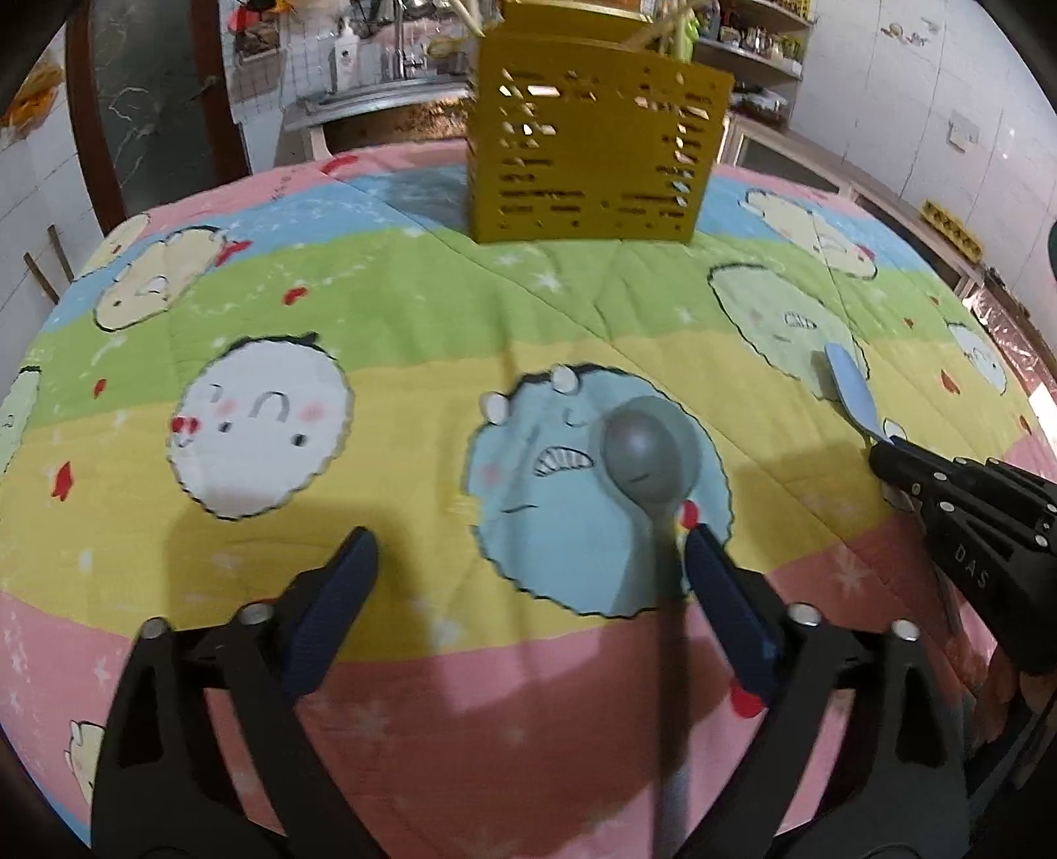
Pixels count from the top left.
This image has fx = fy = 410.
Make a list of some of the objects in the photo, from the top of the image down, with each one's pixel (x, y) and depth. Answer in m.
- metal sink: [433, 107], 0.785 m
- yellow plastic basket: [574, 131], 0.183 m

